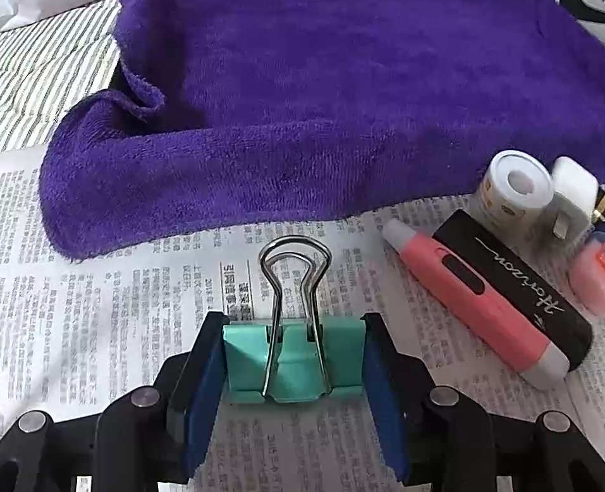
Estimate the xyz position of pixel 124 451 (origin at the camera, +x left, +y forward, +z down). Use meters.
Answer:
(0.032, 0.058, 0.037)

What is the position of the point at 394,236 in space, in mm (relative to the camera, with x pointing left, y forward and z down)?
(-34, 141, -3)

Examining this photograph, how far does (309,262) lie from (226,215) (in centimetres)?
3.6

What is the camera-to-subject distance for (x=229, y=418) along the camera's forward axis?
11.3 cm

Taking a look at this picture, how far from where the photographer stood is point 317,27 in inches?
8.71

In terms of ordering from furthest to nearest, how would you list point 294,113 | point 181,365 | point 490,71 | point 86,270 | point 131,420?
point 490,71, point 294,113, point 86,270, point 181,365, point 131,420

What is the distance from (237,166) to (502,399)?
4.90 inches

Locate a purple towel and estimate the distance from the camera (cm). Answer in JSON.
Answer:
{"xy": [331, 83], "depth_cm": 19.1}

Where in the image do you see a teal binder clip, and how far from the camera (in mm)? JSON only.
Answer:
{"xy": [293, 358], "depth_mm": 108}

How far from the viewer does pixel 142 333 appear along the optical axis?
125 mm

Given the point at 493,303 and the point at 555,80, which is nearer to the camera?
the point at 493,303

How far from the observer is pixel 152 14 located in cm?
18.4

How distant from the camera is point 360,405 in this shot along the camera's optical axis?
0.117m

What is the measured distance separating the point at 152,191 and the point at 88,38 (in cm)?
19.9

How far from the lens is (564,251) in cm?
15.1

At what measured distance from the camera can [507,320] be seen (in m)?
0.119

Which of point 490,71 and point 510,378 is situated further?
point 490,71

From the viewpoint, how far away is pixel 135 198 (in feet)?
0.423

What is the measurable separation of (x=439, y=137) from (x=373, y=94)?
0.222ft
